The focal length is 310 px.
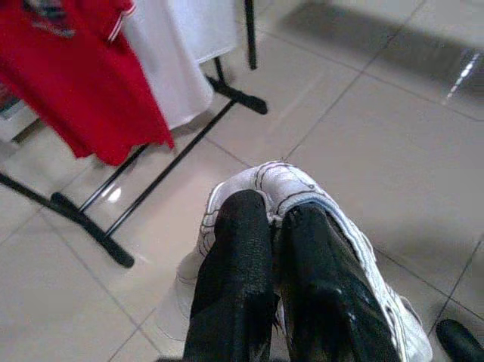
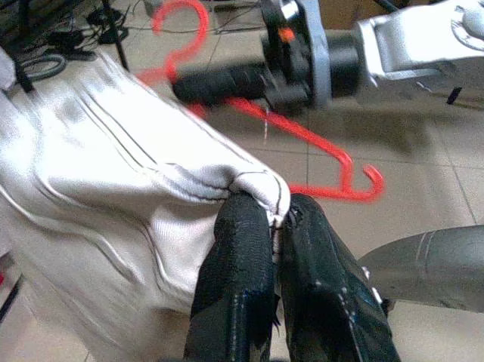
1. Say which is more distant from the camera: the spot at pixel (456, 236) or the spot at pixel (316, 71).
the spot at pixel (456, 236)
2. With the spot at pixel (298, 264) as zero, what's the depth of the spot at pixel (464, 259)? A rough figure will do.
approximately 291 millimetres
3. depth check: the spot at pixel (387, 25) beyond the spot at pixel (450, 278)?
no
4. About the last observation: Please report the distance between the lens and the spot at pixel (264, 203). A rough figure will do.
approximately 83 millimetres
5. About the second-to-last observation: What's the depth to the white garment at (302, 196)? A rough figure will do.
approximately 87 millimetres
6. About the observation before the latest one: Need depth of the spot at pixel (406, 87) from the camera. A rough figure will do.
approximately 1005 millimetres
